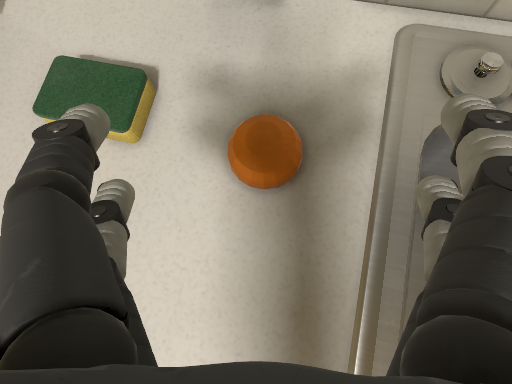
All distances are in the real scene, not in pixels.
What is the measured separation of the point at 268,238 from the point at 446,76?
0.757ft

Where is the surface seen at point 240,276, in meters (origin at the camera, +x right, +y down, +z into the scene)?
(-0.013, 0.073, 0.268)

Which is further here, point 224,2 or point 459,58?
point 224,2

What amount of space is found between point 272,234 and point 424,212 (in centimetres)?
16.0

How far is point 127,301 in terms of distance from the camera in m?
0.10

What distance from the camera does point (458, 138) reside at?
10.2cm

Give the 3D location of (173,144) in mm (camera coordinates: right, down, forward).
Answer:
(-81, -47, 303)

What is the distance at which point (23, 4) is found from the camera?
358 mm

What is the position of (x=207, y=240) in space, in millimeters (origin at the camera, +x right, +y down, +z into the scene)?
(-44, 44, 278)

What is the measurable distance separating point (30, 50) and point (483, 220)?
1.433 feet

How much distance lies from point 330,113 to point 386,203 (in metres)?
0.10

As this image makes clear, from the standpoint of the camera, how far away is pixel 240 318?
25.9 centimetres

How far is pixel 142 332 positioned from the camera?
8.8 centimetres

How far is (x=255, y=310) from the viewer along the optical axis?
260mm

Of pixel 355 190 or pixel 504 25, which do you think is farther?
pixel 504 25

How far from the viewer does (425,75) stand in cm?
30.5

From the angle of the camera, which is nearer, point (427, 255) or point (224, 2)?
point (427, 255)

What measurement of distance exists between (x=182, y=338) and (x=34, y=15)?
15.28 inches

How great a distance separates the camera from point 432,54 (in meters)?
0.31

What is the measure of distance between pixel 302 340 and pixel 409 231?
0.426ft

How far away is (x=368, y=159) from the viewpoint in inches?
11.37

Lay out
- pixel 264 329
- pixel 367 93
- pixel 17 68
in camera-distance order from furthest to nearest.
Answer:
pixel 17 68
pixel 367 93
pixel 264 329

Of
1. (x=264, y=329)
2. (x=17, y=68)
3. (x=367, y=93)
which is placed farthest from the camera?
(x=17, y=68)
